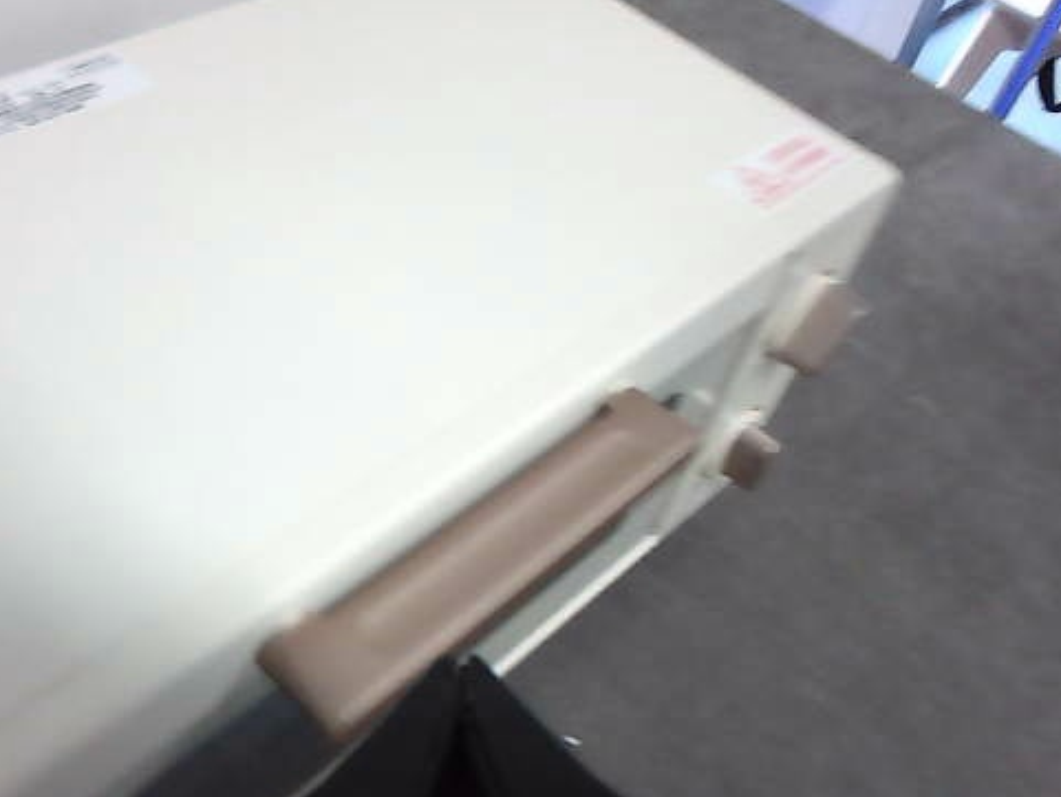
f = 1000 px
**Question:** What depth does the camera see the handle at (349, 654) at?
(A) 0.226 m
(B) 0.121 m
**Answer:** (A)

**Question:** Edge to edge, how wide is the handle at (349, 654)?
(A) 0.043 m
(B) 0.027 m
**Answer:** (B)

